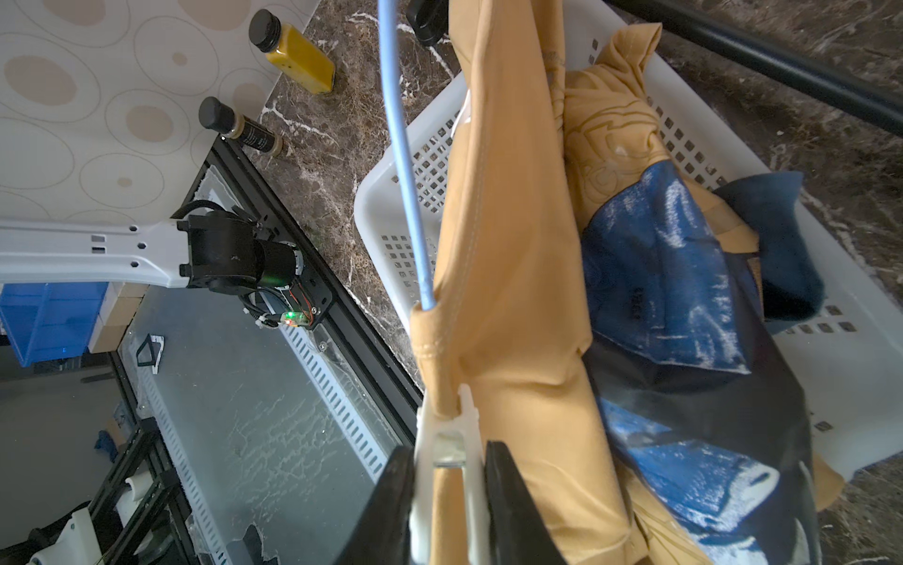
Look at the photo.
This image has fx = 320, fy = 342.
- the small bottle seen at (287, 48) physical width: 5.1 cm
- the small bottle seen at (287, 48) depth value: 40.4 cm
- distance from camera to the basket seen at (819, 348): 20.5 cm
